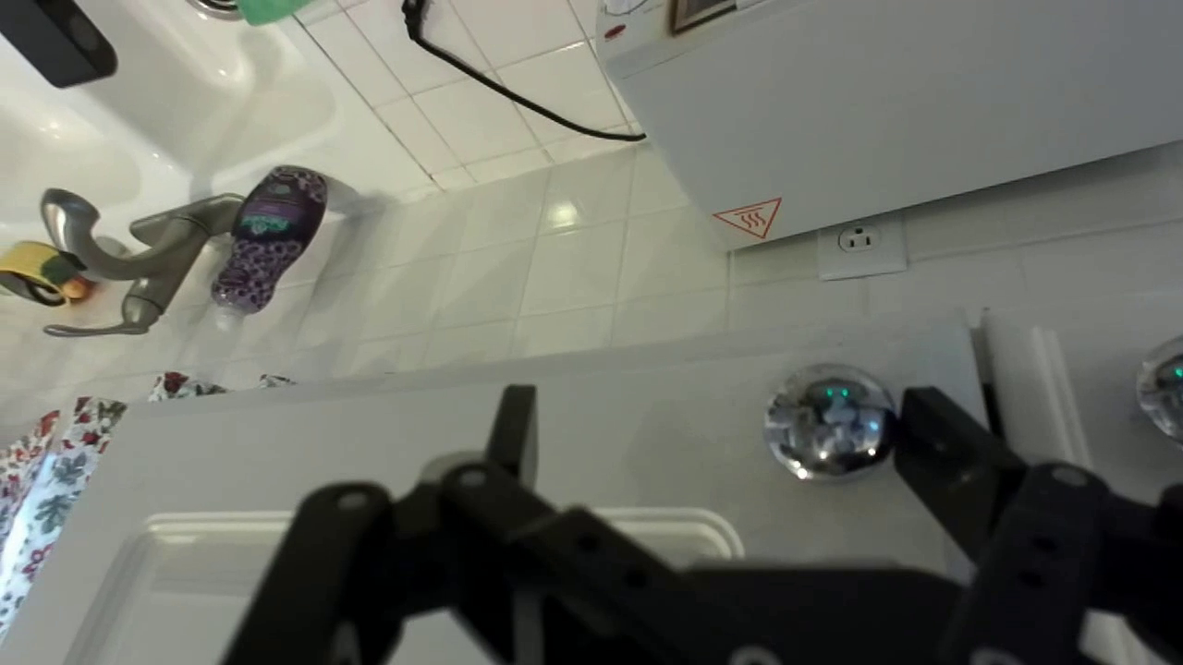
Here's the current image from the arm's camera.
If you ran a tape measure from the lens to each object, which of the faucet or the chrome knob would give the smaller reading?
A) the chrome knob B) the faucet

A

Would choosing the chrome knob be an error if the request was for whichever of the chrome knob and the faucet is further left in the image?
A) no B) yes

B

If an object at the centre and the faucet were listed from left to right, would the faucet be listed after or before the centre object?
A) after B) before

B

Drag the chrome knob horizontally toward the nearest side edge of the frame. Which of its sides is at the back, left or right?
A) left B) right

A

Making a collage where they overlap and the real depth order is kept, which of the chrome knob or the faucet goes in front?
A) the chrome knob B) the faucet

A

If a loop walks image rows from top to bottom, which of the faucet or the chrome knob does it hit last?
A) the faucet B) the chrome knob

B

